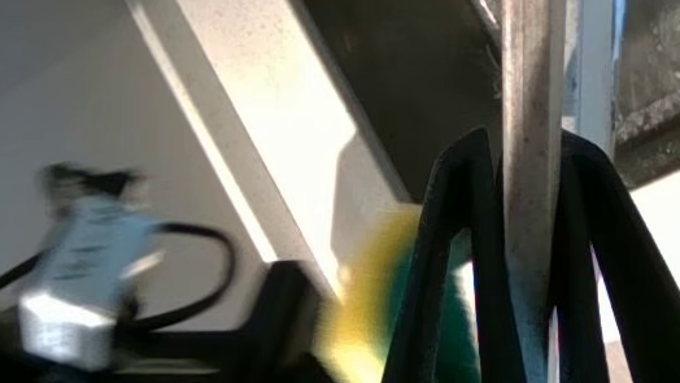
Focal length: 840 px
Query: Is the point at (279, 43) more distant from the camera than 0.7 metres? (Y/N)
Result: Y
Query: Please compute the straight-line distance between the point at (347, 34) and the point at (183, 151).
Result: 0.215 metres
Query: Need depth of the point at (183, 151) from the camera.
Result: 0.929 metres
Query: What depth would a depth sensor at the camera report for the point at (380, 172)?
Result: 0.867 metres
Query: Measure how far the point at (73, 90) and the point at (380, 172) are from each other.
Result: 0.320 metres
Query: What is the depth value of the point at (327, 213)?
Result: 0.957 metres
Query: Need depth of the point at (73, 90) from the camera.
Result: 0.884 metres
